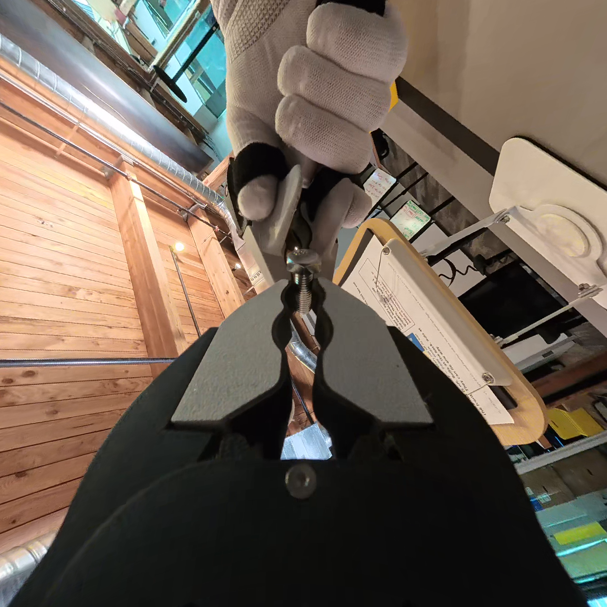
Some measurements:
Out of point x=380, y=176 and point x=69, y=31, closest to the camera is point x=380, y=176.
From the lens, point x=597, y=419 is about three hundred sixty-one centimetres away.
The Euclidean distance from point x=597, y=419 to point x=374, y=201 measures four hundred eighty-one centimetres.
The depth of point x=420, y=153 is fifty-one centimetres.
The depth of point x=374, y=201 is one hundred sixty-two centimetres.
